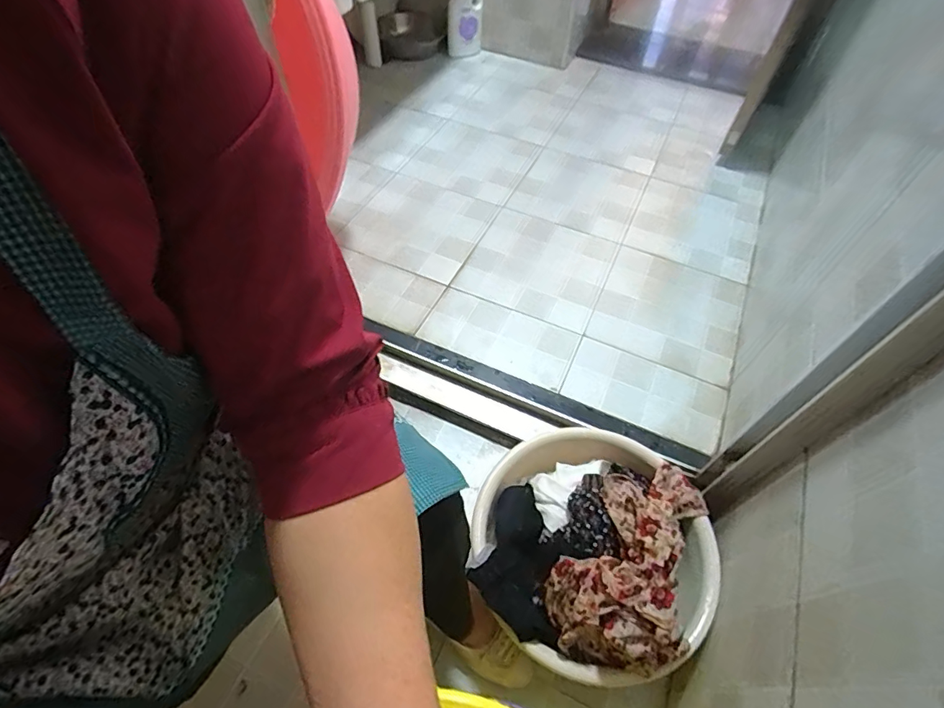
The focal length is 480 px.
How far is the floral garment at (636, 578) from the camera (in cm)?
59.2
